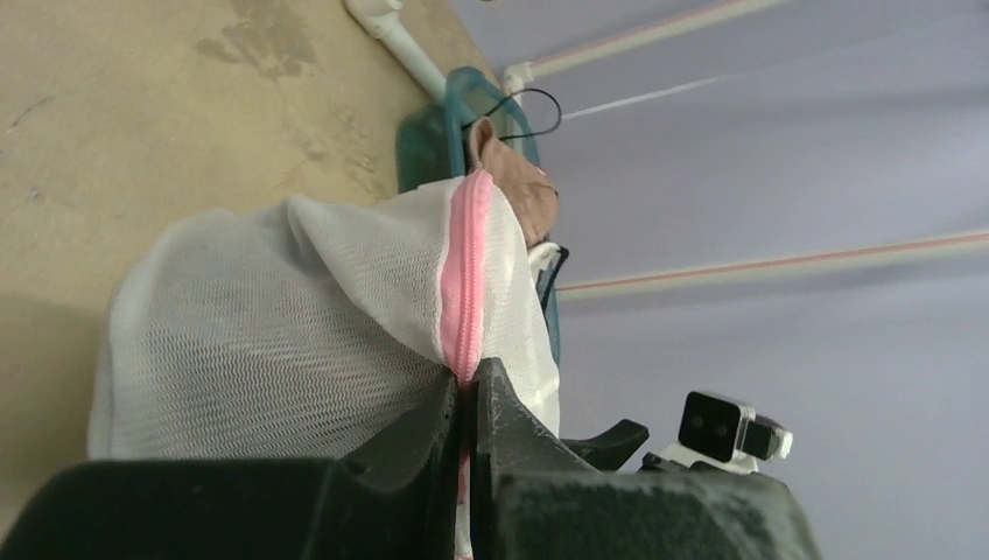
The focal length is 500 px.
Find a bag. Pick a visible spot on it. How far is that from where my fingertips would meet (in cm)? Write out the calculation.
Where the fingertips would meet: pixel (475, 369), depth ~ 14.8 cm
Bag: pixel (296, 312), depth ~ 13.8 cm
Forward = object depth - fingertip depth = 13.8 - 14.8 = -1.0 cm
Right of the fingertips ~ -4.9 cm
Down from the fingertips ~ -1.7 cm
Total distance = sqrt(forward**2 + right**2 + down**2) = sqrt((-1.0)**2 + (-4.9)**2 + (-1.7)**2) = 5.3 cm
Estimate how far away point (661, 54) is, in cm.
78.8
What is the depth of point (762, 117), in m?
0.787
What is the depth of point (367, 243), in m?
0.141
